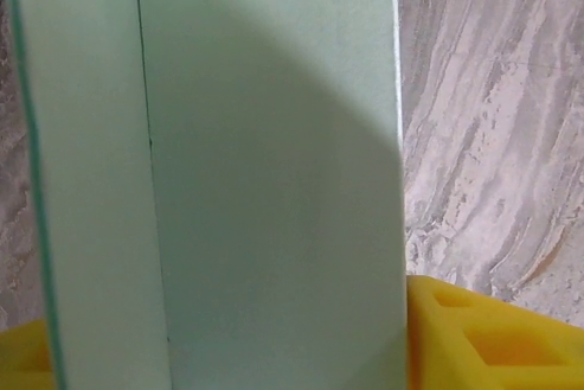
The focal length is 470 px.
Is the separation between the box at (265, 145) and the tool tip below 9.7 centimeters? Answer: yes
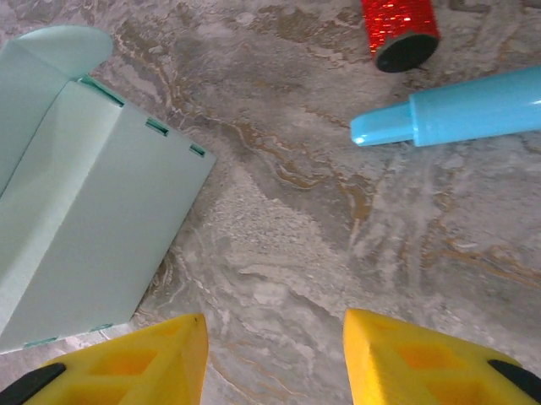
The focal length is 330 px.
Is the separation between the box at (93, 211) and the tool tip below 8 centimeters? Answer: no
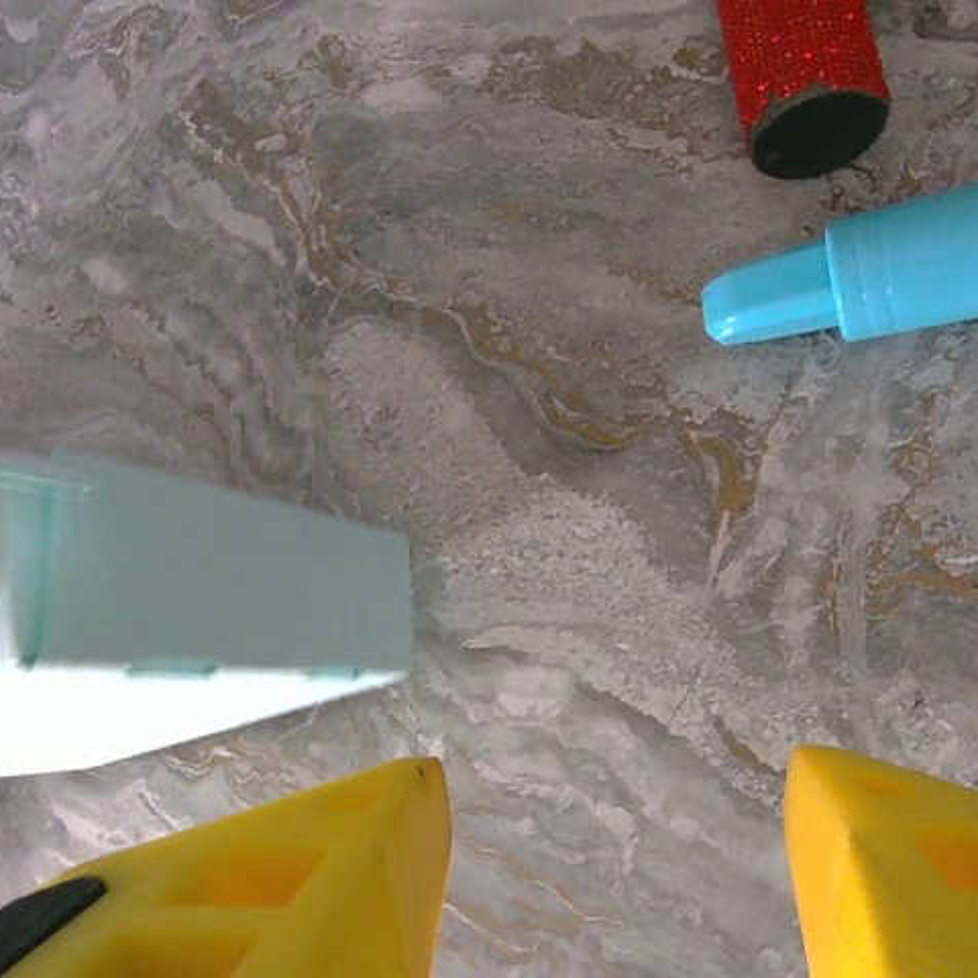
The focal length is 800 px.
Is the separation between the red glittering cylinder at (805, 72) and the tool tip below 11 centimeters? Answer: no
